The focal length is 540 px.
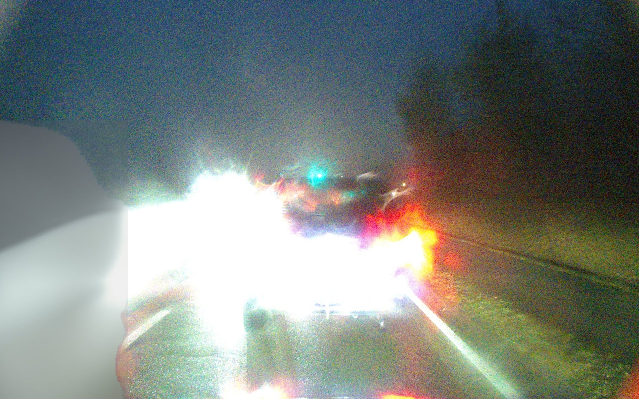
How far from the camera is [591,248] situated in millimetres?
13646

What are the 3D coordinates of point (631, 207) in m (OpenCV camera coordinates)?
(8.31, 0.29, 14.55)

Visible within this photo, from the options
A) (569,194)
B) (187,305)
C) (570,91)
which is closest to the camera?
(187,305)

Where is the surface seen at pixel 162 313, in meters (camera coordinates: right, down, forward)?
(-2.08, 1.43, 6.87)

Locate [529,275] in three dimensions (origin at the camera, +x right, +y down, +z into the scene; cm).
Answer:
(382, 141, 1007)

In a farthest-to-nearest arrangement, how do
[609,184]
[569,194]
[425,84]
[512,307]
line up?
[425,84], [569,194], [609,184], [512,307]

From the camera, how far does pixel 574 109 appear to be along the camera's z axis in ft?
57.8

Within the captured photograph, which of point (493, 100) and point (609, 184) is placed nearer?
point (609, 184)

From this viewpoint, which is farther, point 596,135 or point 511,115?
point 511,115

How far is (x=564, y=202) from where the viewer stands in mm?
18371

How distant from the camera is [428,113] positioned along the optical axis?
37.1 m

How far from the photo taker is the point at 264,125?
529 cm

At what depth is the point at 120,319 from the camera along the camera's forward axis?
22.1 feet

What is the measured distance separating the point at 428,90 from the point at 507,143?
1431 cm

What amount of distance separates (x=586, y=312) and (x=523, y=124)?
17.8 m

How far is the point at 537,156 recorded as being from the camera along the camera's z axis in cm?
2070

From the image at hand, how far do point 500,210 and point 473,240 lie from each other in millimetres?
6518

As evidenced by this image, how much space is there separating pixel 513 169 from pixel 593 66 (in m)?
7.63

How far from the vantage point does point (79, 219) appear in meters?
7.29

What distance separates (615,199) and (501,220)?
7.04 meters

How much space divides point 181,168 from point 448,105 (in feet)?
63.5

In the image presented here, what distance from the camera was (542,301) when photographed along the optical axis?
740 centimetres

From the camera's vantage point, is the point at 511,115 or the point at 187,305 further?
the point at 511,115
